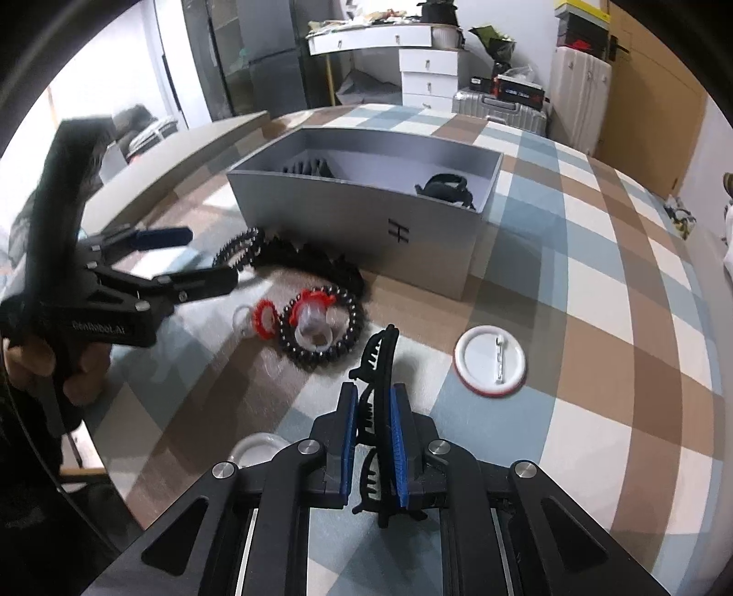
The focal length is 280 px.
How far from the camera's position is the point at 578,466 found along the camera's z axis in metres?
0.105

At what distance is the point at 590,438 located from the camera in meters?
0.112

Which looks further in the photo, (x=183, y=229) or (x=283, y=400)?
(x=183, y=229)

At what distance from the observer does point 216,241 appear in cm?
22.5

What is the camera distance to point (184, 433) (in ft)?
0.418

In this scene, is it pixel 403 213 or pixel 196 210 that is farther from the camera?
pixel 196 210

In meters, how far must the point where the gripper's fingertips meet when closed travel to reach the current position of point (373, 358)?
0.018

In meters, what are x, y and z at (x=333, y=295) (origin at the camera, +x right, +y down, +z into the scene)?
(-0.025, -0.014, 0.170)

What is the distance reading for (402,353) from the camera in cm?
15.2

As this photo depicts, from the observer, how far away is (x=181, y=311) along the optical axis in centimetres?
18.0

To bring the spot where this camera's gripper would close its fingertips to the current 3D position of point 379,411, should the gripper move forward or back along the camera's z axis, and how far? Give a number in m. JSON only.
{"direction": "back", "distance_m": 0.019}

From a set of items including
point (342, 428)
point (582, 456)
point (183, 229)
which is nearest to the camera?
point (342, 428)

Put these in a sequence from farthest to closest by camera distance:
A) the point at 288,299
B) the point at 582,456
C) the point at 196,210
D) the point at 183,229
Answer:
the point at 196,210
the point at 183,229
the point at 288,299
the point at 582,456

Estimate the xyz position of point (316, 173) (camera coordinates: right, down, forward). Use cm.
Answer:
(-4.7, -11.5, 20.0)

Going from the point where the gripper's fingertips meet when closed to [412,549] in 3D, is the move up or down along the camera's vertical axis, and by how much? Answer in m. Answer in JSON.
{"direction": "down", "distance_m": 0.066}

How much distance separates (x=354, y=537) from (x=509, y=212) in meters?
0.267

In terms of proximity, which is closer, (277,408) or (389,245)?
(277,408)

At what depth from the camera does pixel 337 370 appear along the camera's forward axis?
0.148m

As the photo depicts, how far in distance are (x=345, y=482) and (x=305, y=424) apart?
7.3 centimetres

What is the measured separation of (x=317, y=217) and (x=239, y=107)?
109.17 inches

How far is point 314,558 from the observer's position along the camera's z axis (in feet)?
0.302

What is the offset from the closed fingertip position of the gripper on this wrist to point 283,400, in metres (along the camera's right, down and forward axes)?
(-0.049, 0.007, 0.010)

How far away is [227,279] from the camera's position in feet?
0.484

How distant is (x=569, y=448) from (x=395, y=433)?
10.4cm

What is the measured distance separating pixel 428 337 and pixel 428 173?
0.138 metres

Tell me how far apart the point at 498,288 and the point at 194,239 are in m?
0.275

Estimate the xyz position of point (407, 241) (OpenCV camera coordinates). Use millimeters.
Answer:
(18, -43, 151)
